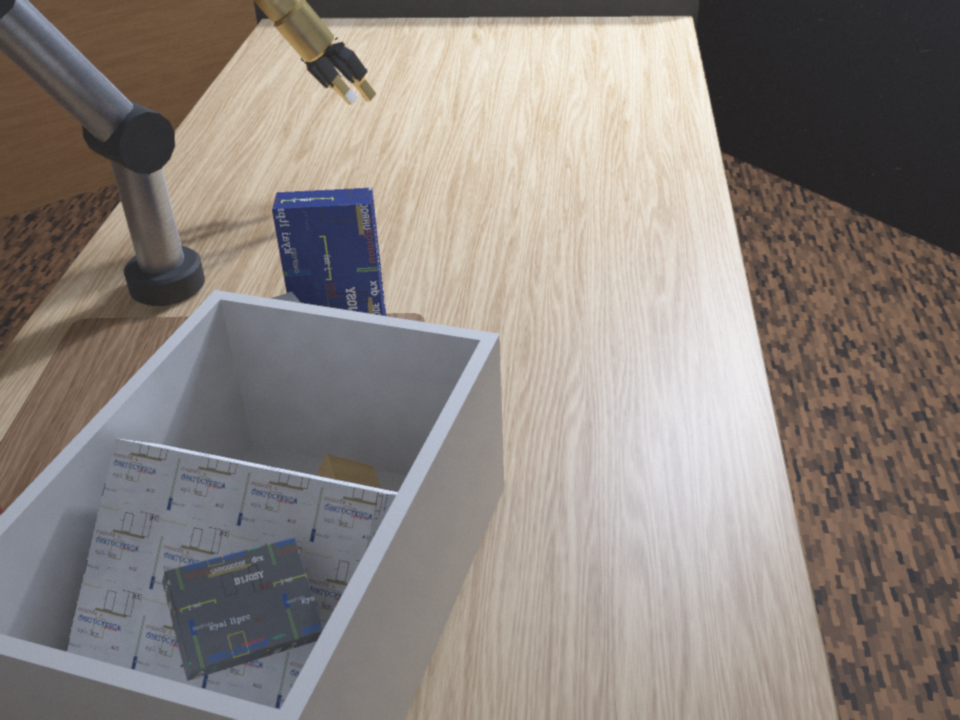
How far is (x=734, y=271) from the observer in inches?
47.93

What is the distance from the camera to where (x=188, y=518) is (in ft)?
2.401

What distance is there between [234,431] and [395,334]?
0.204 m

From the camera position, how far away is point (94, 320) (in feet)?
3.882

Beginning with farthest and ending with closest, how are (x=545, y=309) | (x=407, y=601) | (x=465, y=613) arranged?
(x=545, y=309)
(x=465, y=613)
(x=407, y=601)

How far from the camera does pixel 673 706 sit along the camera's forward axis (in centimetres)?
75.1

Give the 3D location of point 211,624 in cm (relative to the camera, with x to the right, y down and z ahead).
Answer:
(-16.7, 16.4, 64.6)

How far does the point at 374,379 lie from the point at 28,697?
0.375 m

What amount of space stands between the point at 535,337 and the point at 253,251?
0.399m

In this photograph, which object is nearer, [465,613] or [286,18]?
[465,613]

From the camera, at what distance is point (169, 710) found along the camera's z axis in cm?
57.6

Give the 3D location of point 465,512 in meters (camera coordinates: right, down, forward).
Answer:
(-0.011, 0.121, 0.822)

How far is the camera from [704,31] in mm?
3318

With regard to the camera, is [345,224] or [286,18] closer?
[345,224]

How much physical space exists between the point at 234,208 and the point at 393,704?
84.8 cm

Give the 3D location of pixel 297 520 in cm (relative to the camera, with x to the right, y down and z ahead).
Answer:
(-12.5, 11.0, 71.2)

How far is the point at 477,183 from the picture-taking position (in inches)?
55.98

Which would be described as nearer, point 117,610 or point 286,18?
point 117,610

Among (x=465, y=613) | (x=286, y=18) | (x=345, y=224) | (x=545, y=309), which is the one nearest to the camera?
(x=465, y=613)

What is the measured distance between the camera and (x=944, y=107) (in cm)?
274.6

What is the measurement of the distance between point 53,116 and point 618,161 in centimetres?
237.3

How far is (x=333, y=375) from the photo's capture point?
2.972 feet

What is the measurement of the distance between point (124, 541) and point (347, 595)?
21.0cm
